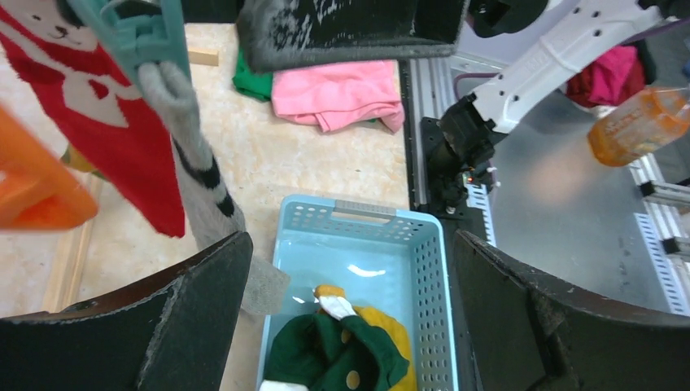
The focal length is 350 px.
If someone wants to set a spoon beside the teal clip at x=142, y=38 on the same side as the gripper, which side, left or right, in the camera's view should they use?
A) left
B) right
B)
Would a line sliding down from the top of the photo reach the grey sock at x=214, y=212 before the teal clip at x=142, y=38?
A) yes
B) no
B)
